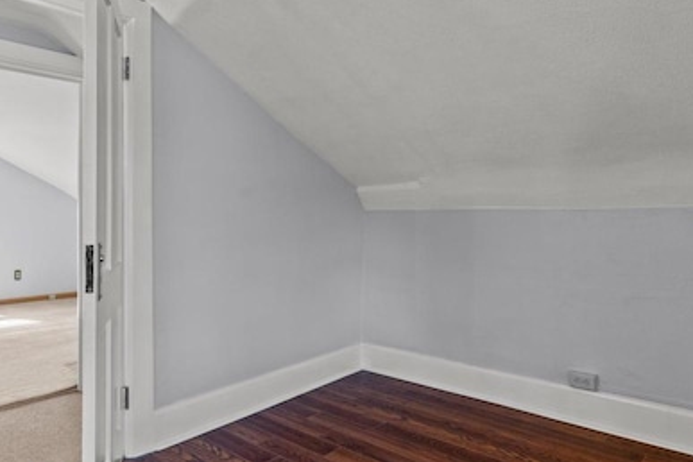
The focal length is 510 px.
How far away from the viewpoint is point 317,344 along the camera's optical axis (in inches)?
125

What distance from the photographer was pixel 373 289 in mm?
3484

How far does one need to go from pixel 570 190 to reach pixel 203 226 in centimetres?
184

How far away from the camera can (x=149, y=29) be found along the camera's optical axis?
220cm

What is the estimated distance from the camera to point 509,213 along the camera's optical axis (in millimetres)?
2909

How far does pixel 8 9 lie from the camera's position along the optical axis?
7.98 ft

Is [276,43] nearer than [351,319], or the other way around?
[276,43]

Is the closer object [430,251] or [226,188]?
[226,188]

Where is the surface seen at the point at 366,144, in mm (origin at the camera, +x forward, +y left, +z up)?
(2878, -105, 486)

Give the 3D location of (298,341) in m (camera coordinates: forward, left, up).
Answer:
(3.04, 0.30, -0.66)

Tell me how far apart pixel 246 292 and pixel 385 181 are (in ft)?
3.75

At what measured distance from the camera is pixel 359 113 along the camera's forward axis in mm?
2625

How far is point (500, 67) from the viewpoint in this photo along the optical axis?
2.07 meters

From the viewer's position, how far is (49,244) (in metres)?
6.80

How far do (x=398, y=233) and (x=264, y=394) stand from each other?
1.33 metres

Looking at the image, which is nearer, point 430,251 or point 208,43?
point 208,43

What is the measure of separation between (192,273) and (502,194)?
170 centimetres

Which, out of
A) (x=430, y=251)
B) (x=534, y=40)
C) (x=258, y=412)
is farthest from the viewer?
(x=430, y=251)

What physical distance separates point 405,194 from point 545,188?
834 mm

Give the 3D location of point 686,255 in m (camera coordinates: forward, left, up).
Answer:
(2.39, -1.53, -0.11)

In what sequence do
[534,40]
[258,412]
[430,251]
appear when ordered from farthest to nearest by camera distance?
[430,251] > [258,412] > [534,40]

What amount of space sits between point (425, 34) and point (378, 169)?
1149 mm

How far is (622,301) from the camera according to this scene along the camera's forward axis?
100 inches
